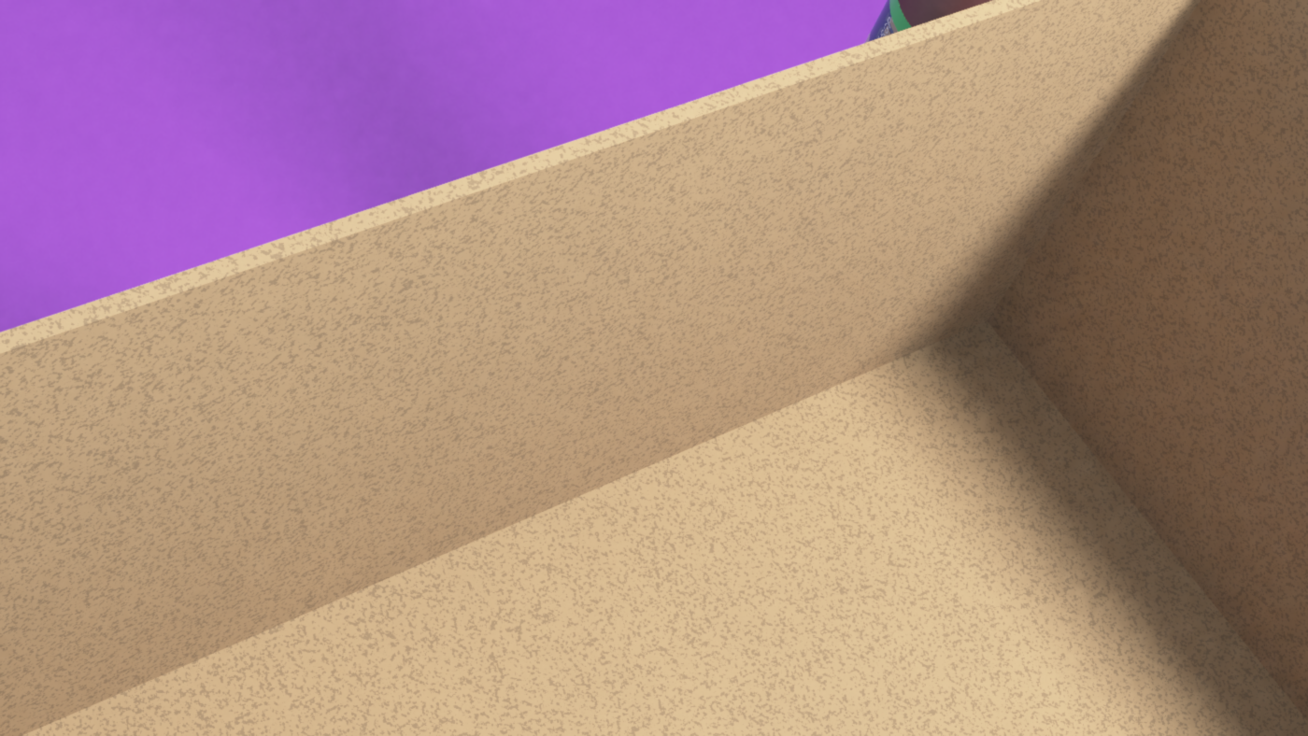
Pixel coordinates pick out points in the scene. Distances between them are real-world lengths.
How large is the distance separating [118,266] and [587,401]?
1.114m

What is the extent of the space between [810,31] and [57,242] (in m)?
0.720

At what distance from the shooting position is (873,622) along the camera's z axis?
0.895m

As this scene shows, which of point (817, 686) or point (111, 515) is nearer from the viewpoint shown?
point (111, 515)

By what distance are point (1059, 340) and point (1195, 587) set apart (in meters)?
0.106

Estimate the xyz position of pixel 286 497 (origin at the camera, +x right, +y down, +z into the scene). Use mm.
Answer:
(-108, 38, 748)

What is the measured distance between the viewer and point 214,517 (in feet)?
2.396

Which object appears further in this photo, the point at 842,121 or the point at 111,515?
the point at 842,121

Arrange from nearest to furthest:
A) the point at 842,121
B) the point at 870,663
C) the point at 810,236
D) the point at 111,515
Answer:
1. the point at 111,515
2. the point at 842,121
3. the point at 810,236
4. the point at 870,663

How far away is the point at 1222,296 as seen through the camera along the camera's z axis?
0.893m

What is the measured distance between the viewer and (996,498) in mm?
945

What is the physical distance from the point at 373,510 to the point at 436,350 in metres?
0.086

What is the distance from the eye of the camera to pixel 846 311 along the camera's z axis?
35.34 inches

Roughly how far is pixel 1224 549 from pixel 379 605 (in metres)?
0.315

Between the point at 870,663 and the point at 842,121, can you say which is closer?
the point at 842,121

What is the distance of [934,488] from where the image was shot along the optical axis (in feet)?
3.081

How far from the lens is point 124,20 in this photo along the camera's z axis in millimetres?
2012

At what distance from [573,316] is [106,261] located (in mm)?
1170

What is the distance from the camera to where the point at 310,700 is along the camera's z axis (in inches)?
31.90

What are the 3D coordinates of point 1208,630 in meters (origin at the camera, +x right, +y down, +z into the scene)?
(0.205, 0.097, 0.938)

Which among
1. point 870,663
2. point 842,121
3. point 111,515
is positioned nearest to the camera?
point 111,515

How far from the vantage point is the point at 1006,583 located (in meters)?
0.923

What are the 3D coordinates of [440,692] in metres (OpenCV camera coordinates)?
(-0.070, 0.106, 0.826)
